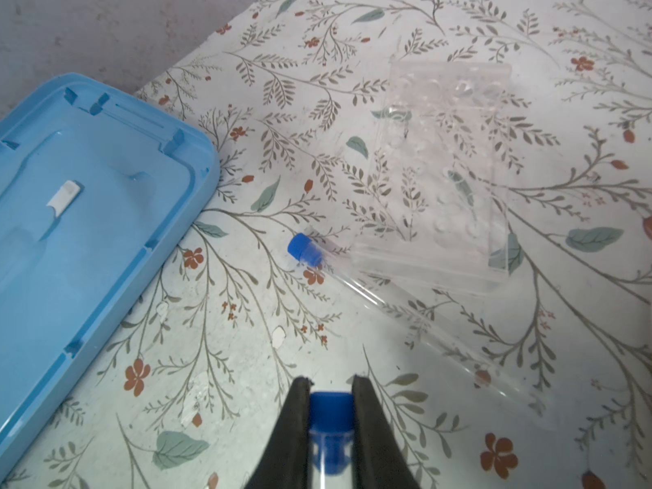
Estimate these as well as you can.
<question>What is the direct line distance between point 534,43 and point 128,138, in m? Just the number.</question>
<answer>0.351</answer>
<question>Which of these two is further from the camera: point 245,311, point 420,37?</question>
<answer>point 420,37</answer>
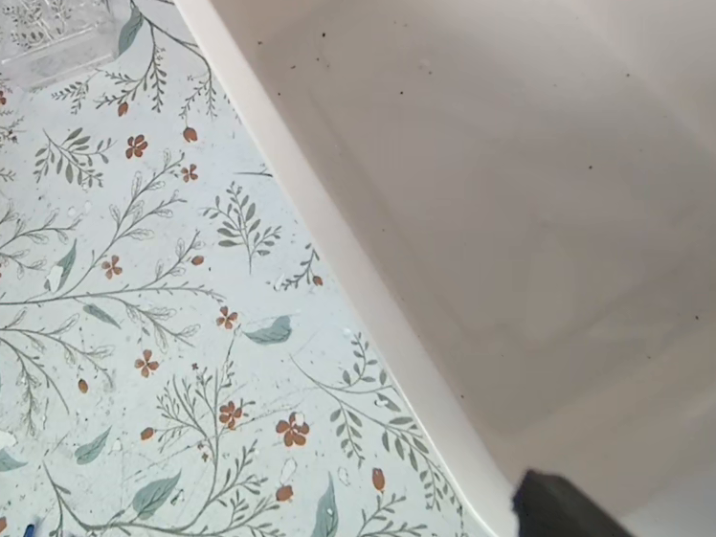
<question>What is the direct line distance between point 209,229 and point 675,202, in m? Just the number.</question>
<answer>0.256</answer>
